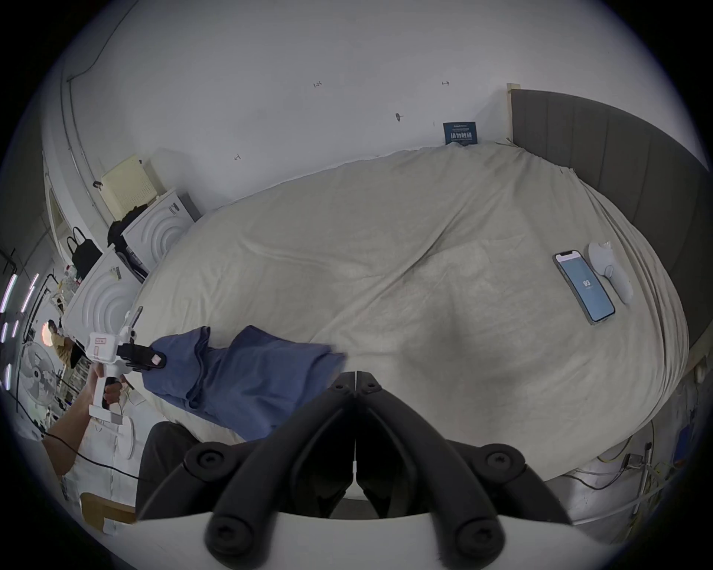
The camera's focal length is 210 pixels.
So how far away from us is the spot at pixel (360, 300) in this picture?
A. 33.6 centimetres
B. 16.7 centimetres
A
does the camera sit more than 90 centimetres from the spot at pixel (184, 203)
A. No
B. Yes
B
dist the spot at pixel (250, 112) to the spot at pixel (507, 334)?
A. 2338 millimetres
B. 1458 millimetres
B
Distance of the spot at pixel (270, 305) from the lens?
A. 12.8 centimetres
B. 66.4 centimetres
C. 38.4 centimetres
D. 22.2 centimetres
C
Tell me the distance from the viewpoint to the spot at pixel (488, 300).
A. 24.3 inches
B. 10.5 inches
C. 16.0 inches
B
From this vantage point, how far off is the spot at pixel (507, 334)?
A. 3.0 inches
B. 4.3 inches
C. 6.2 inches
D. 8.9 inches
D
